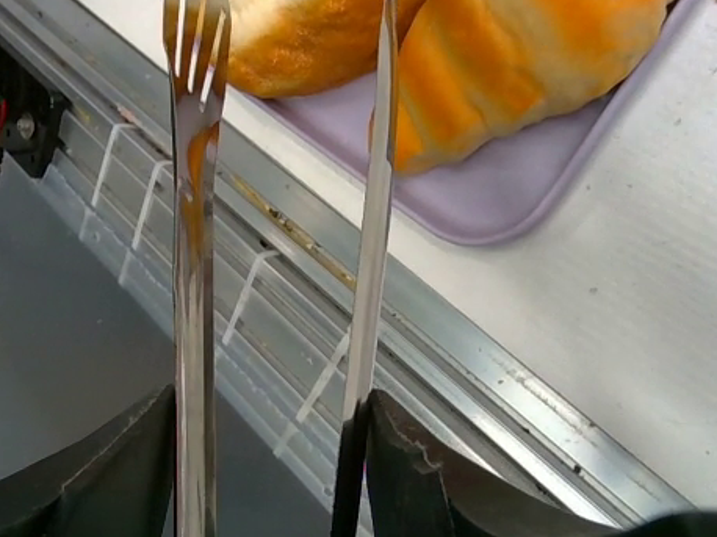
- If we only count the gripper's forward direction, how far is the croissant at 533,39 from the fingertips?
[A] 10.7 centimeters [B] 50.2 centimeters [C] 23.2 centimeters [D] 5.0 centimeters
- A
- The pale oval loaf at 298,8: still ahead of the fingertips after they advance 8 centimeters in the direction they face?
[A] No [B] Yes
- B
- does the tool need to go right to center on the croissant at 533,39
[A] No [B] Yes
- B
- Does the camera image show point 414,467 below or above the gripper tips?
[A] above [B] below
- B
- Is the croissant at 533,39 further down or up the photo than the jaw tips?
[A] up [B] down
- A
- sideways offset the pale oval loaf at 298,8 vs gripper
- right: 0.5 centimeters
